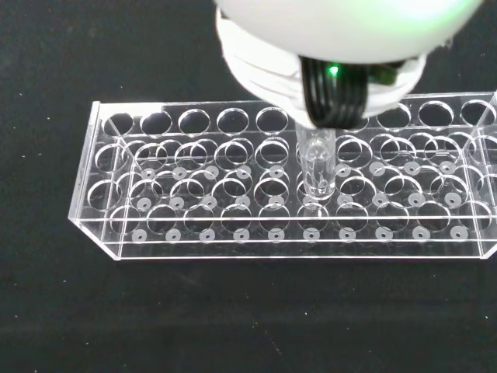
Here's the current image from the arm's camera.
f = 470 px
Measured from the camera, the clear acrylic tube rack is 33.3cm away.
